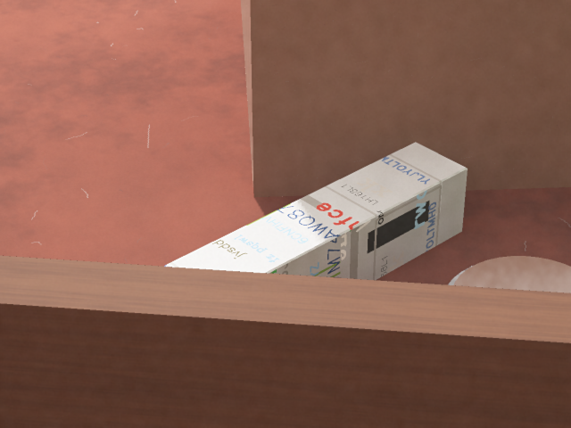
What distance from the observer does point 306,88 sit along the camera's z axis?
747 mm

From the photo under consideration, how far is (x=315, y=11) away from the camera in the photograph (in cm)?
72.1

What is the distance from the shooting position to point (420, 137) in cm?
76.9

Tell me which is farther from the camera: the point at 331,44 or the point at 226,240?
the point at 331,44

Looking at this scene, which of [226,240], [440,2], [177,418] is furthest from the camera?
[440,2]

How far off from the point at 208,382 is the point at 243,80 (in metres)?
0.60

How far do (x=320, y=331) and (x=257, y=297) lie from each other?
0.02 meters

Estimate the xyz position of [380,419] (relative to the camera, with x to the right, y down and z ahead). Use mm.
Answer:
(24, 52, 329)

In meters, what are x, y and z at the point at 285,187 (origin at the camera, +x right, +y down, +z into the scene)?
(0.000, -0.016, 0.783)

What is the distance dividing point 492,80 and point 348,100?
0.08 metres

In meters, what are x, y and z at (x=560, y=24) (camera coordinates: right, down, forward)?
(0.154, -0.106, 0.734)

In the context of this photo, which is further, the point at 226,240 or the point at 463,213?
the point at 463,213

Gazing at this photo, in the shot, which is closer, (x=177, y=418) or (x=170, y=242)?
(x=177, y=418)

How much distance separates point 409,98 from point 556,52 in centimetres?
8.7

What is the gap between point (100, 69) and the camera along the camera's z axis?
36.51 inches

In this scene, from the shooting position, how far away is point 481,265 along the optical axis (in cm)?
66.6

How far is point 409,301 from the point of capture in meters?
0.32

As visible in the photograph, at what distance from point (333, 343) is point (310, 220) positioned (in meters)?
0.37

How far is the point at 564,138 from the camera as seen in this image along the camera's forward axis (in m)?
0.78

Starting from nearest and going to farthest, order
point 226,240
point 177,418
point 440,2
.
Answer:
point 177,418 → point 226,240 → point 440,2

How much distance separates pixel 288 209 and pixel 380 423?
14.53 inches

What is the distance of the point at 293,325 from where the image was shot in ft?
1.04

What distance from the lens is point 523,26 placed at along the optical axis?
2.406ft
